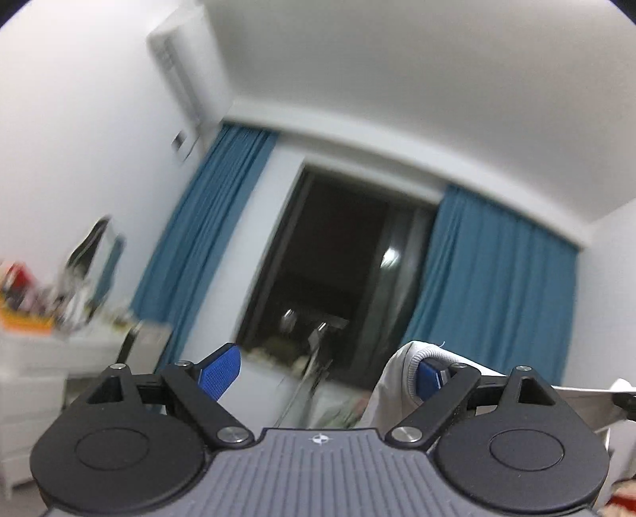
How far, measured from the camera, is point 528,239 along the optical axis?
1.851 m

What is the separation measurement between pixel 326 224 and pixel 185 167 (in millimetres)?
1099

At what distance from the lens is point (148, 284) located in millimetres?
1760

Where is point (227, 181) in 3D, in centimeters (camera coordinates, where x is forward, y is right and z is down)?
(192.4, -66.2, -67.5)

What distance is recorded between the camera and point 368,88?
1572mm

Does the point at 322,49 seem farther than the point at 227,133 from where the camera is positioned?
No

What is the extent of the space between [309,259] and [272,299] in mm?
378

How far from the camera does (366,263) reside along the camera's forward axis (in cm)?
204.0

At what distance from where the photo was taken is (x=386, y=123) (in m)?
1.830

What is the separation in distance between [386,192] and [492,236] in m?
0.858

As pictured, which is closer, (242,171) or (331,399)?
(331,399)

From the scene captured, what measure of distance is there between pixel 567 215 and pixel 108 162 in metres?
3.108

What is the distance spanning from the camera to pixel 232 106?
75.77 inches

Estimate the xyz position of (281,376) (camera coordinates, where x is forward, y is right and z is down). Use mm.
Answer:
(1755, -254, 603)

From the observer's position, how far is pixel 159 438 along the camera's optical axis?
0.053 m

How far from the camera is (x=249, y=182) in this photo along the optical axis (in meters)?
1.989

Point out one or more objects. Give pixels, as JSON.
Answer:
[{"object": "dark window", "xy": [338, 286]}, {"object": "white dresser", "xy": [35, 358]}]

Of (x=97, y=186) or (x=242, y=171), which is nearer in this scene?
(x=97, y=186)
